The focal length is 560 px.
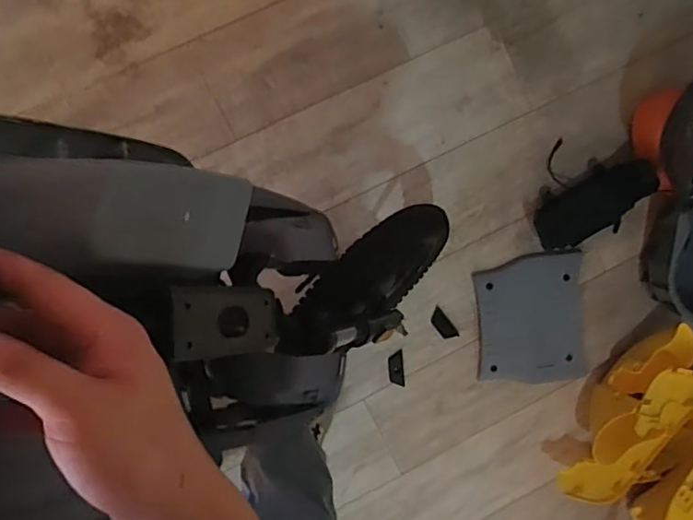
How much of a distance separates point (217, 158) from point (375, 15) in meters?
0.42

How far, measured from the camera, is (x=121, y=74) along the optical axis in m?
1.08

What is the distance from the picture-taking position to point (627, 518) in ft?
4.36

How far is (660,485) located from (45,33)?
1.53 meters

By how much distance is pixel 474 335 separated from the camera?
1.23 metres

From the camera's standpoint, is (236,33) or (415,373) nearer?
(236,33)

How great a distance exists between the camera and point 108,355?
26.1 cm

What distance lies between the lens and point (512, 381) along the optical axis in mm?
1267

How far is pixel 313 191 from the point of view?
1142 mm

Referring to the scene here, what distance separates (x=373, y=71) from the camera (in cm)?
110.7

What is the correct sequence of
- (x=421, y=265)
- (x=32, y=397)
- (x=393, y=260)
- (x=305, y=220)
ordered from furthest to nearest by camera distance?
(x=421, y=265), (x=393, y=260), (x=305, y=220), (x=32, y=397)

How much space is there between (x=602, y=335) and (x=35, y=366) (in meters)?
1.24

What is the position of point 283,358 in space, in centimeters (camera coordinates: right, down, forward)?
(-7.0, 11.0, 63.6)

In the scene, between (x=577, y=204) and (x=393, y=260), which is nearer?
(x=393, y=260)

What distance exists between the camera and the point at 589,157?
3.713 feet

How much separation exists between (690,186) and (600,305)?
33.9cm

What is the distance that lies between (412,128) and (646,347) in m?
0.71

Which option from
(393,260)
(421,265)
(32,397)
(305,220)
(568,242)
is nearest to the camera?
(32,397)

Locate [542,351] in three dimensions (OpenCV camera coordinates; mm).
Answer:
(448, 210, 1253)

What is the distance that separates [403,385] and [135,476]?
1.03 m

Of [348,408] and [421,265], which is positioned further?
[348,408]

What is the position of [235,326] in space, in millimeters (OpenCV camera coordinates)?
(-75, 46, 389)

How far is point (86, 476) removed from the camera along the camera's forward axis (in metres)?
0.24
